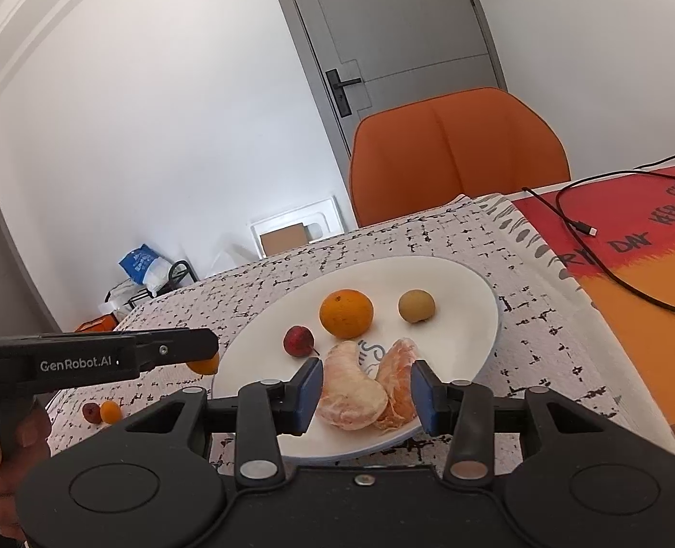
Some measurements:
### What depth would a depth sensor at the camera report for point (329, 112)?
1.54 metres.

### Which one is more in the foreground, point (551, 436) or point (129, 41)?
Point (551, 436).

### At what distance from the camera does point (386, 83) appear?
1.46 metres.

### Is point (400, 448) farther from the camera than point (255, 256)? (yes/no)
No.

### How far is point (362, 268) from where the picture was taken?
0.32 metres.

